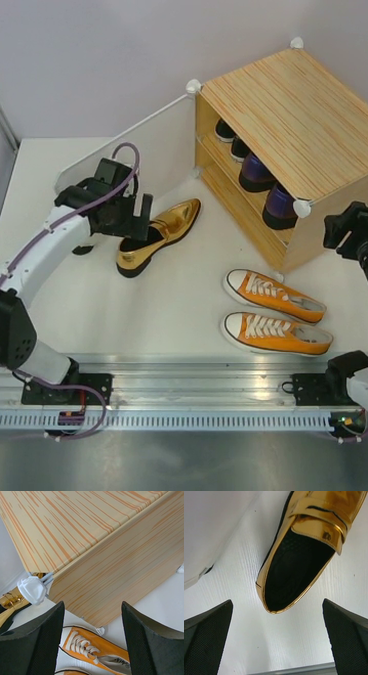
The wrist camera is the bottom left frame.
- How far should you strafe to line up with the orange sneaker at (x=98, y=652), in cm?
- 1.3 cm right, approximately.
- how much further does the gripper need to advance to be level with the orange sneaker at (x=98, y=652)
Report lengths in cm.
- About 2.7 cm.
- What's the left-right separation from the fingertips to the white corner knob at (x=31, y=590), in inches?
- About 2.5 in left, I think.
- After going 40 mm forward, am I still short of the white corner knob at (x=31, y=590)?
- No
